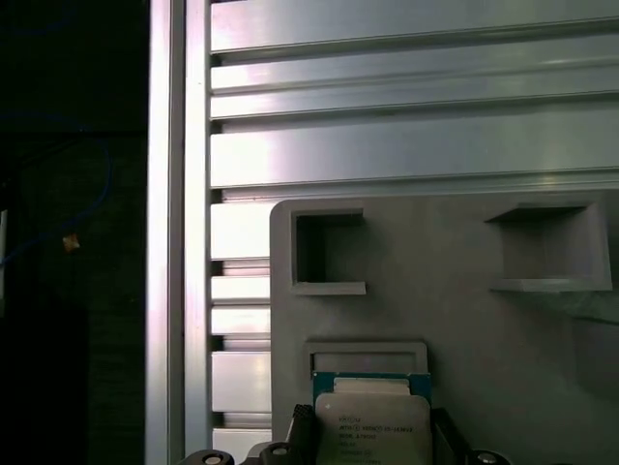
Which is nearest the camera out of the cpu at 370,419 and the point at 286,398? Tell me briefly.
Answer:
Going with the cpu at 370,419.
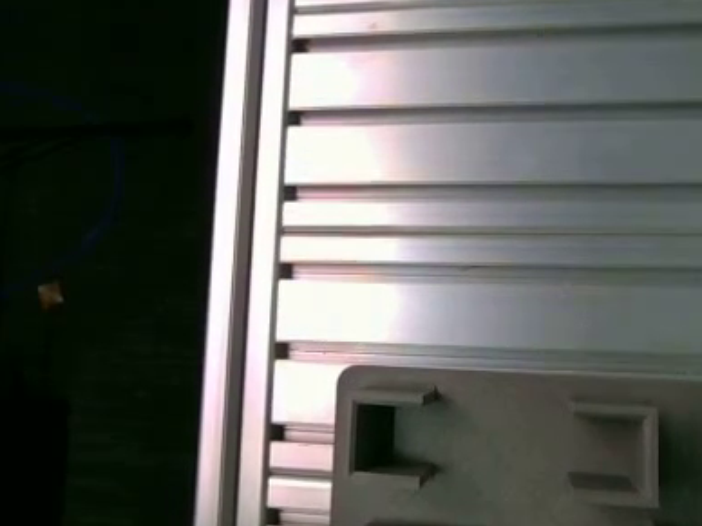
Which is nearest the camera out of the point at 160,239 and the point at 268,114? Tell me briefly.
Answer:
Going with the point at 268,114.
